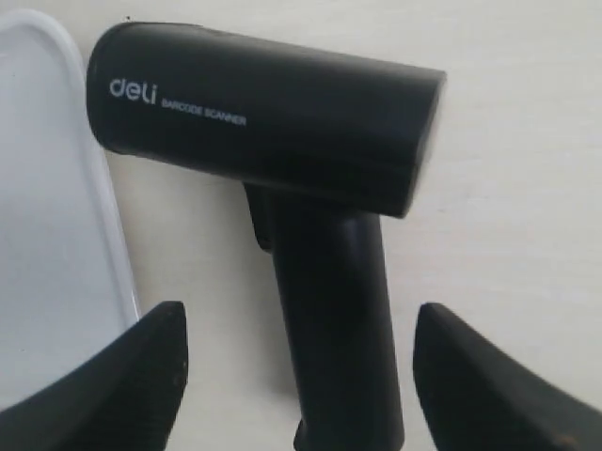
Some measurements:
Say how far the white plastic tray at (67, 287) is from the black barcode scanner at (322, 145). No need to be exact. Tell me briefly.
Close to 19cm.
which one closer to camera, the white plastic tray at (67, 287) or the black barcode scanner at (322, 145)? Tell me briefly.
The black barcode scanner, by the look of it.
